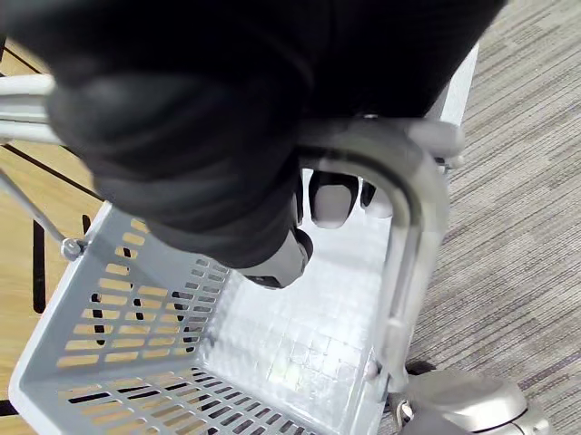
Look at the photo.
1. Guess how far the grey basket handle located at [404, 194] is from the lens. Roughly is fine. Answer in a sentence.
Looking through the camera, the grey basket handle located at [404, 194] is about 0.06 meters away.
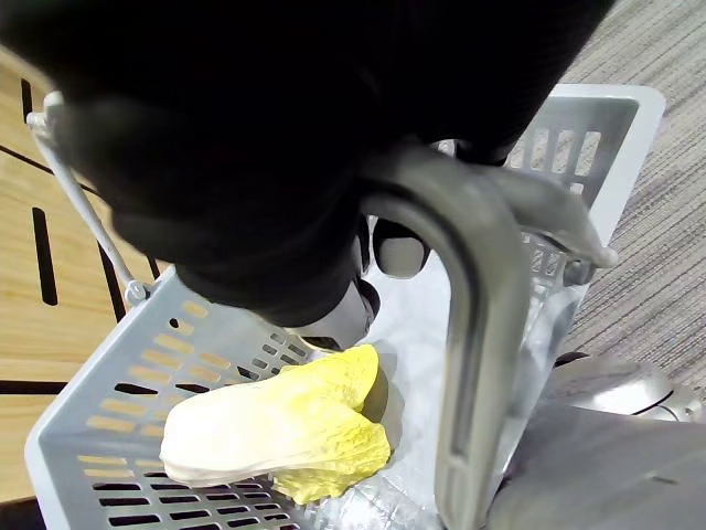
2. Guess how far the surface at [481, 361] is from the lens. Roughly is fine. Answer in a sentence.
Looking through the camera, the surface at [481, 361] is about 0.07 meters away.
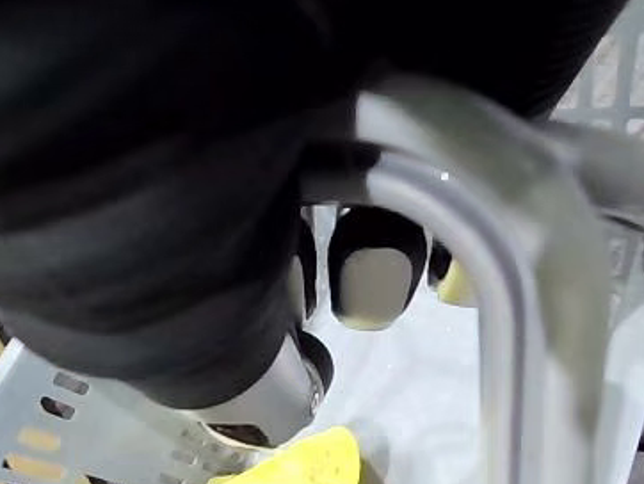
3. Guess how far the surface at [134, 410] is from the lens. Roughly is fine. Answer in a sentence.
Looking through the camera, the surface at [134, 410] is about 0.31 meters away.
